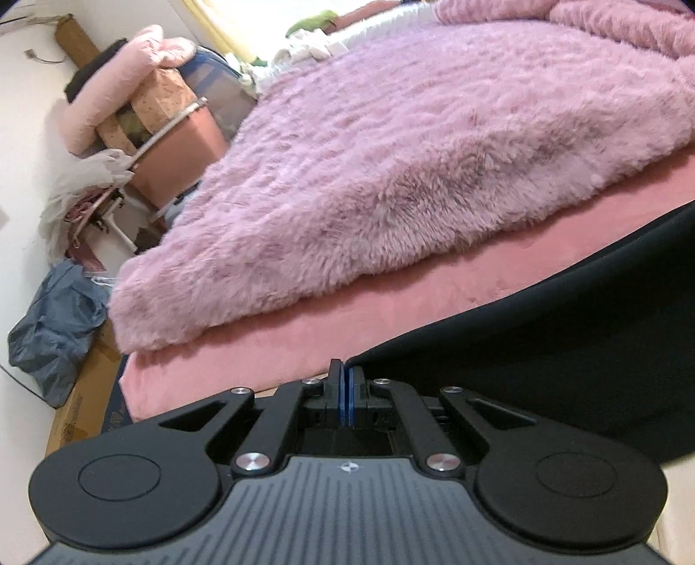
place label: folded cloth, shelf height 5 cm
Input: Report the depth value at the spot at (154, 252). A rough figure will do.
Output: Around 16 inches.
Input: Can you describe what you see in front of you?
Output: I see a bed with a pink sheet and a fluffy pink blanket, with a dark cloth at the right reaching to my gripper. On the left, bags, a cardboard box and other belongings are piled against a white wall.
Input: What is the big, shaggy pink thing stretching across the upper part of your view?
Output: It is a fluffy pink blanket.
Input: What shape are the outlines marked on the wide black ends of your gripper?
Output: They are rounded ovals.
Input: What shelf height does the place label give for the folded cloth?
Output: 5 cm
